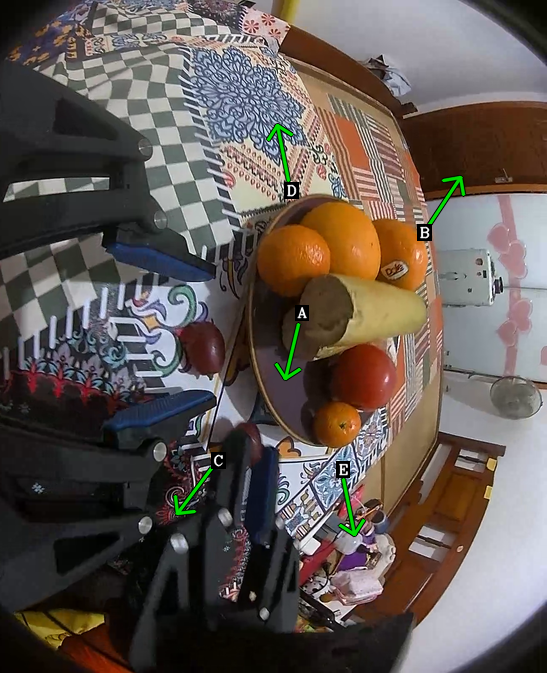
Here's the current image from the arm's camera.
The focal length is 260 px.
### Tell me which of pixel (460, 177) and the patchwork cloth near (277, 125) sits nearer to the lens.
patchwork cloth near (277, 125)

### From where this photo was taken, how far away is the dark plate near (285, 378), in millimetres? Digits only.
169

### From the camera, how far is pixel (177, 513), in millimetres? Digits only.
129

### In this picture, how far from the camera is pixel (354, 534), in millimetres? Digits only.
511

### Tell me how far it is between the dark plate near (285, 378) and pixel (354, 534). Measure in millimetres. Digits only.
630

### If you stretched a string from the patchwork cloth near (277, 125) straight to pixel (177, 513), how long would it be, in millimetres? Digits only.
306

